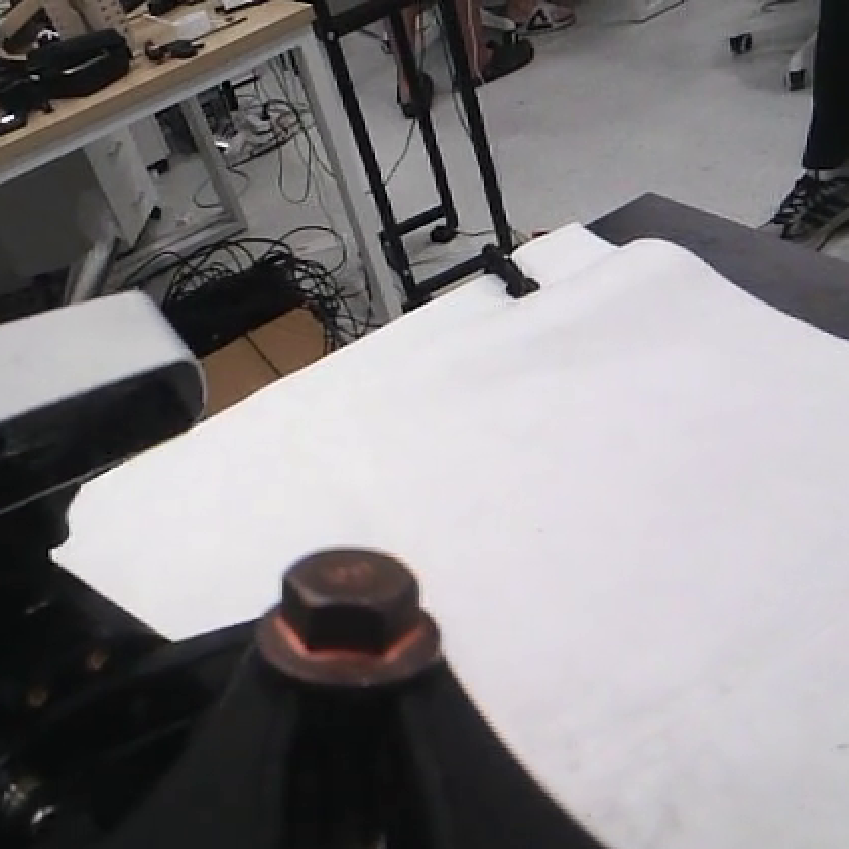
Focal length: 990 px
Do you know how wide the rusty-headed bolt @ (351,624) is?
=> Roughly 1.8 cm.
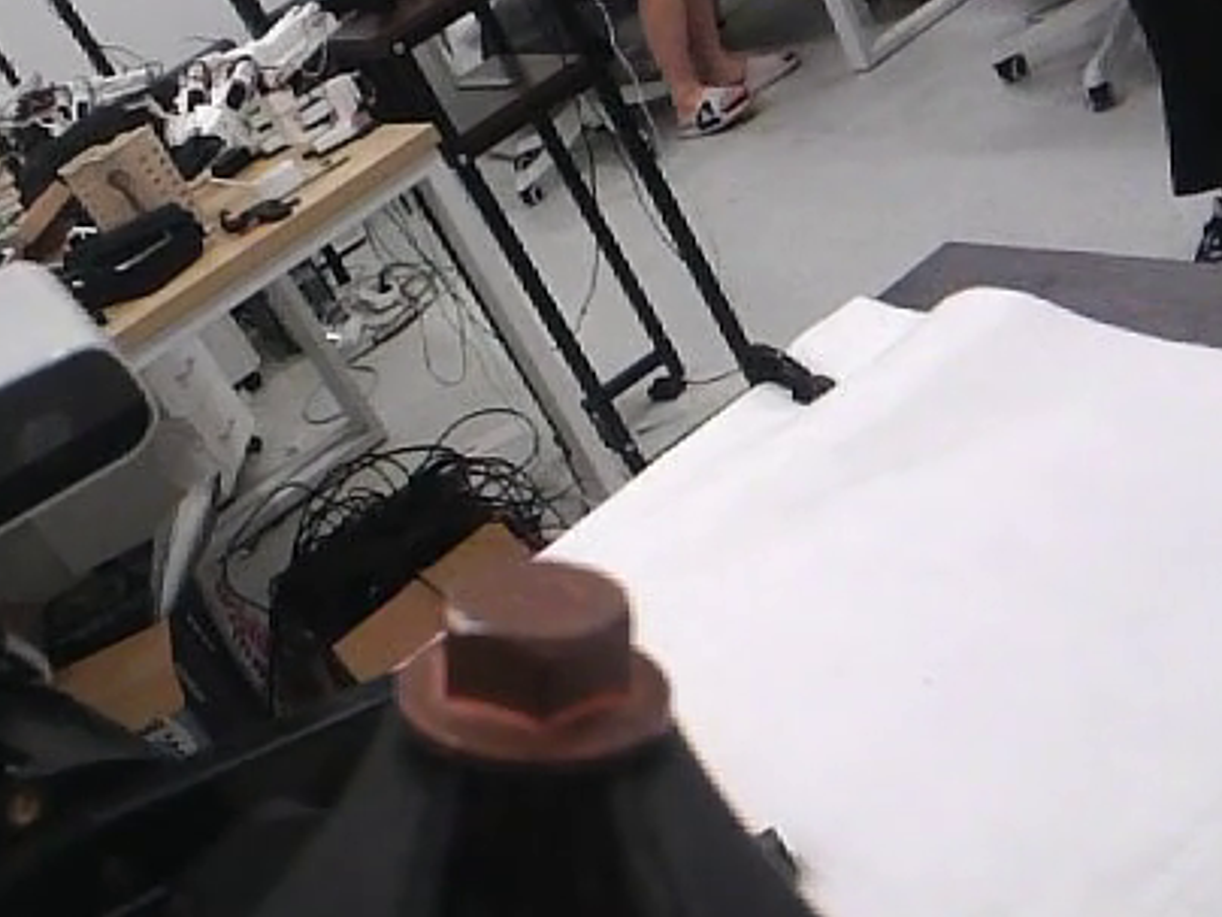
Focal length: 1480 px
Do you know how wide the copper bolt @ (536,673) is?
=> Roughly 1.9 cm.
